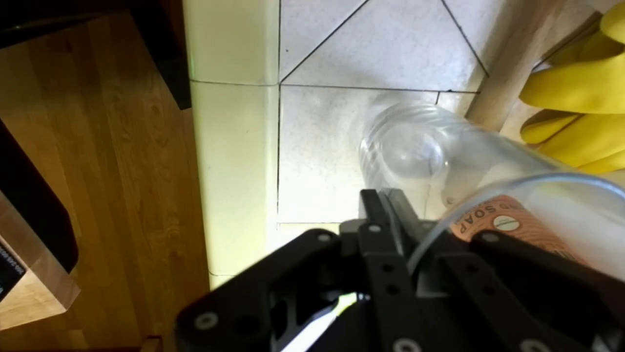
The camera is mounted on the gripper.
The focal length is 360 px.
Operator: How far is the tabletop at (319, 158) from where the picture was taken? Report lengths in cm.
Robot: Approximately 25.7 centimeters.
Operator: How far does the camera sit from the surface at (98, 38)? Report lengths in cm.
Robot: That's 100.6 centimeters.
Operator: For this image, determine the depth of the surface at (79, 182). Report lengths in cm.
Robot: The depth is 121.3 centimeters.
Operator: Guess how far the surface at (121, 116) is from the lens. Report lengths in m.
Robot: The depth is 1.120 meters.
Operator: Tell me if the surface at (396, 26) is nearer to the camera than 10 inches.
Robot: Yes
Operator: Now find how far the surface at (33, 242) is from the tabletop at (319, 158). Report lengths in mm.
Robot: That's roughly 281 millimeters.
